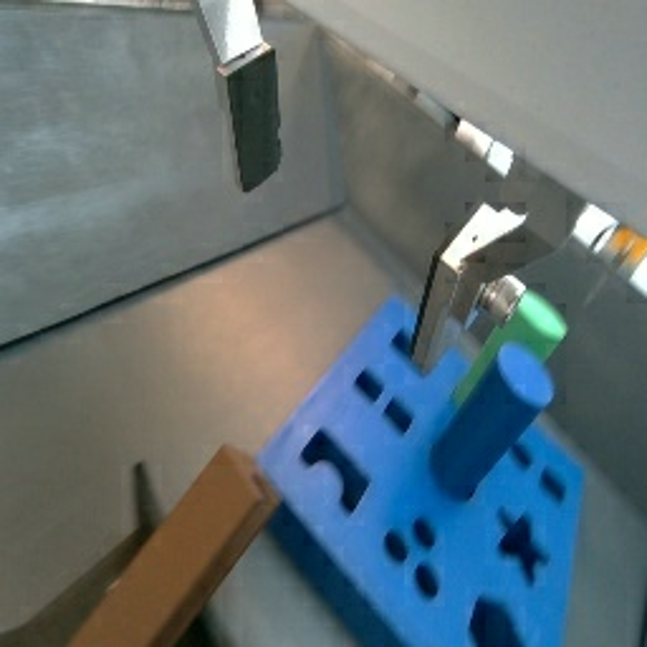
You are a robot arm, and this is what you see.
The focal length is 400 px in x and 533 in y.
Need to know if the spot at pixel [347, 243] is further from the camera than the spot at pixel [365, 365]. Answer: Yes
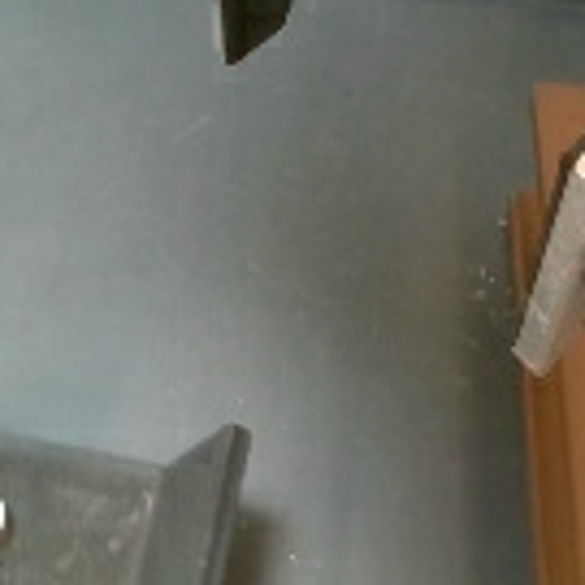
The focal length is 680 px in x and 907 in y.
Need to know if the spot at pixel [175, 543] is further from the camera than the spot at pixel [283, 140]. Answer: No
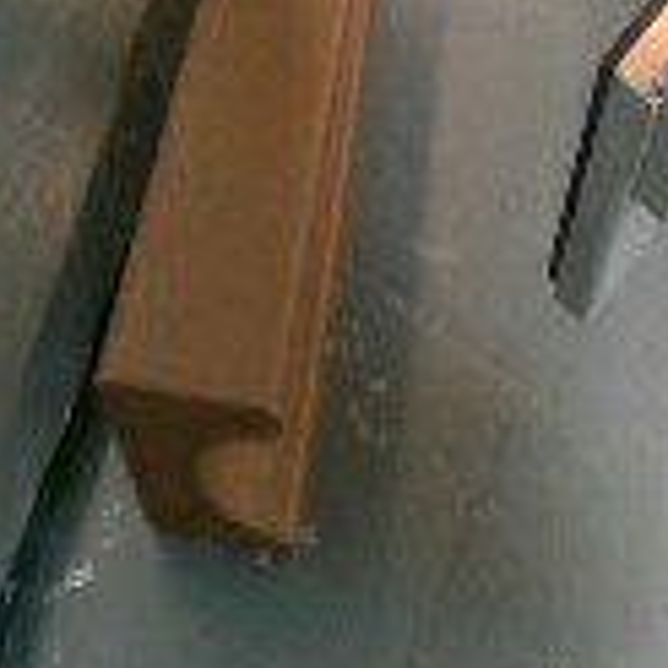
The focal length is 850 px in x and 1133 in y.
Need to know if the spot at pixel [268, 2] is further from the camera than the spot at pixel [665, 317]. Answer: No
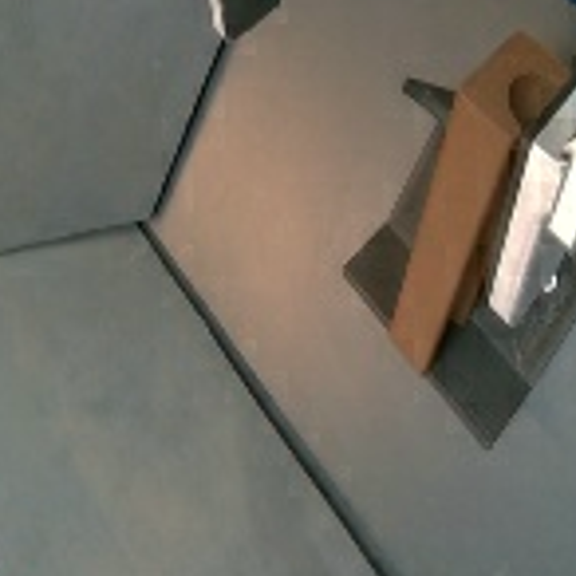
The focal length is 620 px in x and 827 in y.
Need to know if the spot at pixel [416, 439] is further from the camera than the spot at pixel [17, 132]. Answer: No
